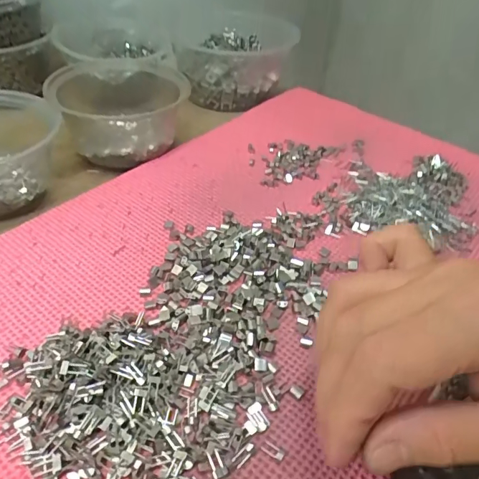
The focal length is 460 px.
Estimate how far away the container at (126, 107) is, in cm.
41.9
